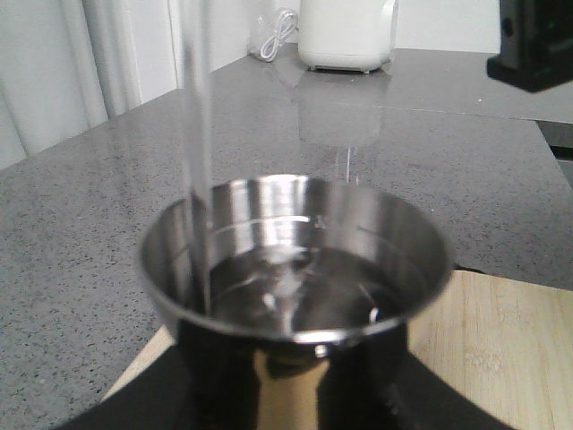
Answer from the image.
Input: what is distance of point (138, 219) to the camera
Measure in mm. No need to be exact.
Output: 425 mm, roughly.
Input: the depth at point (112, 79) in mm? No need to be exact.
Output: About 692 mm from the camera.
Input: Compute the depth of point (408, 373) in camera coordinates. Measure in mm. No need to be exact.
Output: I'd estimate 74 mm.
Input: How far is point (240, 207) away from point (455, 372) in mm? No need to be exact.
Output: About 183 mm, straight-line.
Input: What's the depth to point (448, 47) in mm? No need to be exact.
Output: Roughly 1235 mm.
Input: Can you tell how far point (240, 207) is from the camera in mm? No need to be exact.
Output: Its depth is about 133 mm.
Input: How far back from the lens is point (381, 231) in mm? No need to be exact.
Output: Somewhere near 127 mm.
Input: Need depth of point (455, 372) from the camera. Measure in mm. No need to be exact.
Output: Its depth is about 247 mm.
